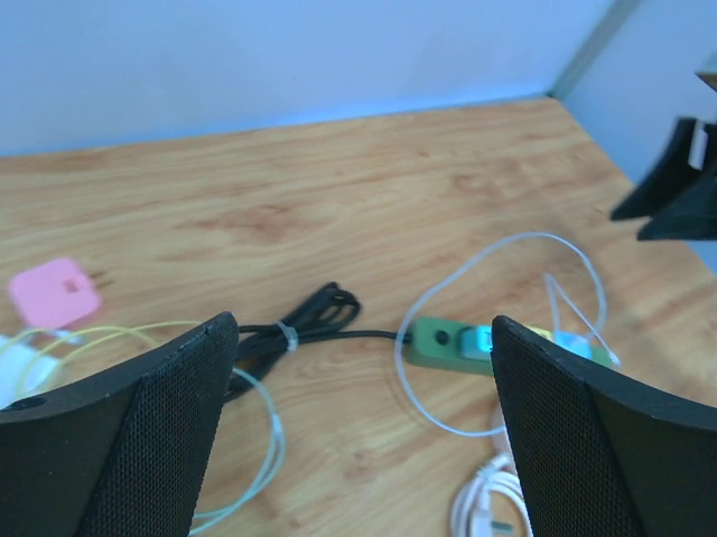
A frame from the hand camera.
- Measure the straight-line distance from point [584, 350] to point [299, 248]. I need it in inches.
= 12.6
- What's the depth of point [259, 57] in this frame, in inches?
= 19.8
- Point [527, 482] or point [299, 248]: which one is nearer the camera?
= point [527, 482]
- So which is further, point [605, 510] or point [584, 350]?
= point [584, 350]
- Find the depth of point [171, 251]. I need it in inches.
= 17.7
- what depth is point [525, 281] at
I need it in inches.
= 22.8
